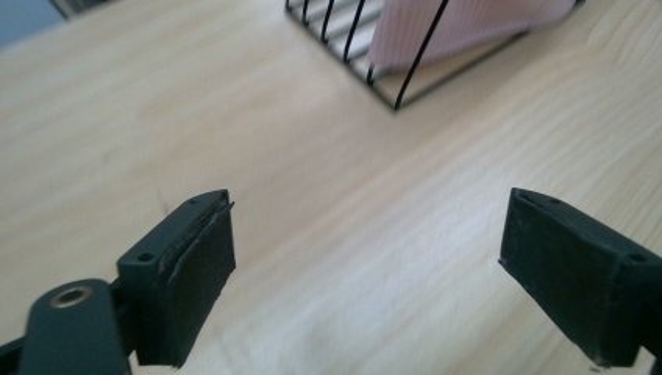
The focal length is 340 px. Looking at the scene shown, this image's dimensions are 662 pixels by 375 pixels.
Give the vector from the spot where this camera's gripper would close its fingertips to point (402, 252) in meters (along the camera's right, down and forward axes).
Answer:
(0.027, 0.028, 0.066)

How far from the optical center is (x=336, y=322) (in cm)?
16.4

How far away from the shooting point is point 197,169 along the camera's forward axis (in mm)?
222

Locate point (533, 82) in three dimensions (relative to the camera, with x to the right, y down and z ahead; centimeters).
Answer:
(13.9, -7.2, 22.9)

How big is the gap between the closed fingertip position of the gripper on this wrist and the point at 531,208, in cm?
4.9

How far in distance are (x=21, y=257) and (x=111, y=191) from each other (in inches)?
2.40

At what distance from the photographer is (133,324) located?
0.213 feet

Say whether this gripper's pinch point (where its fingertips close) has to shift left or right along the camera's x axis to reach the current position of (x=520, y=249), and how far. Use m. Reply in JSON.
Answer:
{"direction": "right", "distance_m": 0.041}

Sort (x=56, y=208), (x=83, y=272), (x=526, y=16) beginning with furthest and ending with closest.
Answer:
(x=526, y=16)
(x=56, y=208)
(x=83, y=272)

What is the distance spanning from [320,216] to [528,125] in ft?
0.466

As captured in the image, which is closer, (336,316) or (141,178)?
(336,316)

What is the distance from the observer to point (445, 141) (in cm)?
21.2

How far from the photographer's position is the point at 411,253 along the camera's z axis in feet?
0.583

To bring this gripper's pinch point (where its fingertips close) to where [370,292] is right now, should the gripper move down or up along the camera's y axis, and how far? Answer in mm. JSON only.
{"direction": "down", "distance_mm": 47}

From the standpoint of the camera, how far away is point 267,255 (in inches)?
7.32

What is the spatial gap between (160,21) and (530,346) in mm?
382

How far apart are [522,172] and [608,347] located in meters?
0.144

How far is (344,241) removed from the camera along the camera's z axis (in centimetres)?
18.5

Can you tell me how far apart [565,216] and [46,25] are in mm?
1431

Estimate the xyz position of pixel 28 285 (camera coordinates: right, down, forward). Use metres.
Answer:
(-0.173, 0.056, 0.192)

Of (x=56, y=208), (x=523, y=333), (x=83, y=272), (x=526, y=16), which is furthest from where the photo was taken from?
(x=526, y=16)

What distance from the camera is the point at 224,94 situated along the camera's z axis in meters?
0.257

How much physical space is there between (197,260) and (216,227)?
0.038ft

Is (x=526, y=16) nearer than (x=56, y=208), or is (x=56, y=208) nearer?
(x=56, y=208)

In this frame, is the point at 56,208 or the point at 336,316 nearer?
the point at 336,316

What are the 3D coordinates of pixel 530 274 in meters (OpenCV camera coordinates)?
(0.052, 0.023, 0.088)

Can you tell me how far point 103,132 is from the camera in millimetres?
251
